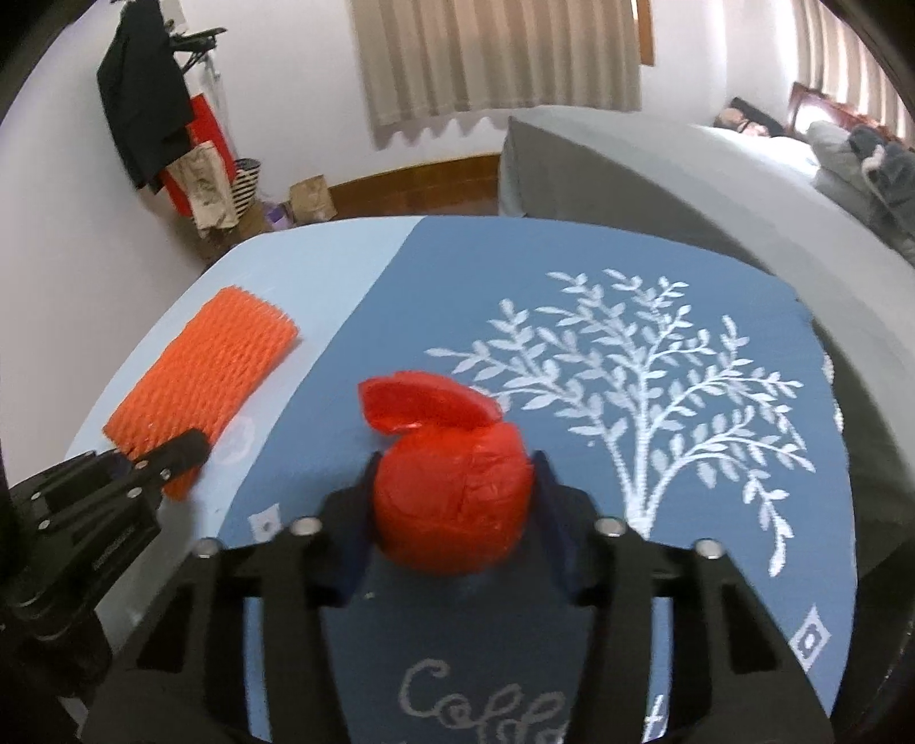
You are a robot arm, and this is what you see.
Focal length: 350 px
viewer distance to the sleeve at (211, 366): 0.163 meters
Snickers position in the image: not in frame
